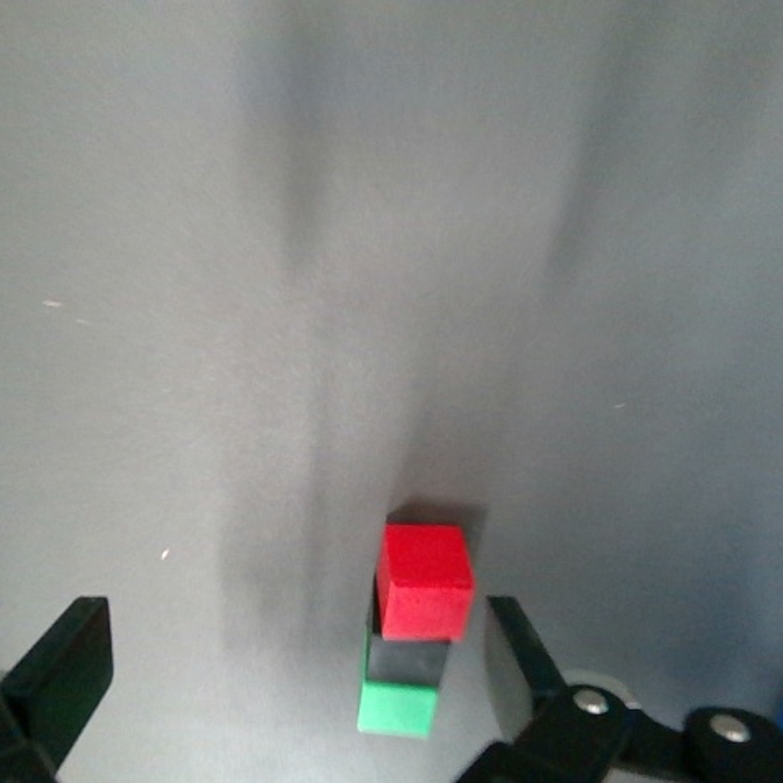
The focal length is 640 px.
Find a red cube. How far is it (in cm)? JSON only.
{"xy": [425, 583], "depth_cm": 25.6}
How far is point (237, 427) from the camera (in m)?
0.275
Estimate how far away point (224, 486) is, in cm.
28.9
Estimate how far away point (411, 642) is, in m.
0.286
